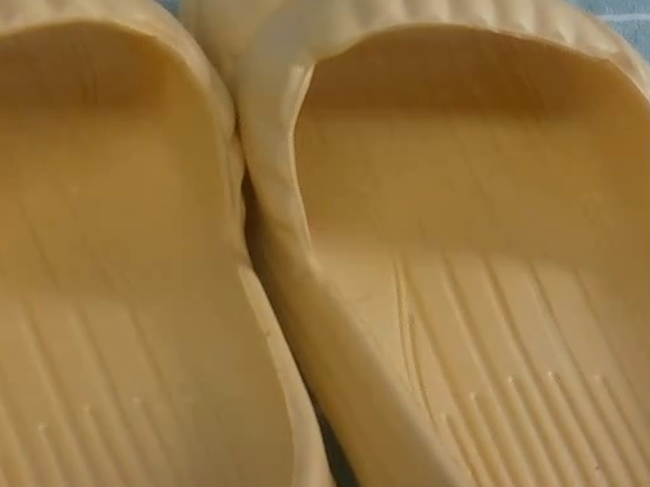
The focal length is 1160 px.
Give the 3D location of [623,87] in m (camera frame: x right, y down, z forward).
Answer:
(0.067, -0.035, 0.258)

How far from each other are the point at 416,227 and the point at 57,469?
3.97 inches

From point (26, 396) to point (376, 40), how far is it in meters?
0.108

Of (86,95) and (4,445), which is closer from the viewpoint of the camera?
(4,445)

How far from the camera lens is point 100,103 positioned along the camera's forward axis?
11.15 inches

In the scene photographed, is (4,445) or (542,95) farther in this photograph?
(542,95)

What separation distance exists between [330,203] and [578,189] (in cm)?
6.2

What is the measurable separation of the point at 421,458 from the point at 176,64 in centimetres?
9.9

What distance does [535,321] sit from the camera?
0.255 m

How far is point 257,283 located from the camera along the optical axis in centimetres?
24.5

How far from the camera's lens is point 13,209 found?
0.272m

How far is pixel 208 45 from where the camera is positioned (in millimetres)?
299

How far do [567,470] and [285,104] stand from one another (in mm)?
94

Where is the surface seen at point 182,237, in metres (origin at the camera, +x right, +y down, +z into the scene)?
(-0.032, -0.001, 0.262)

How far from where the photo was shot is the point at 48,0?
0.237 m

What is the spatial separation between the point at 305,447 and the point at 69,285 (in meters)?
0.073

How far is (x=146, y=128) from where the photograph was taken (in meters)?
0.276

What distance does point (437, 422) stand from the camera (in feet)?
0.763

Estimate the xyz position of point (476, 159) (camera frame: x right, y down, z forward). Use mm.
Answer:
(38, -21, 292)

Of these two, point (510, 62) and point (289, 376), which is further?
point (510, 62)

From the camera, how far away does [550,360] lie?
0.246 m
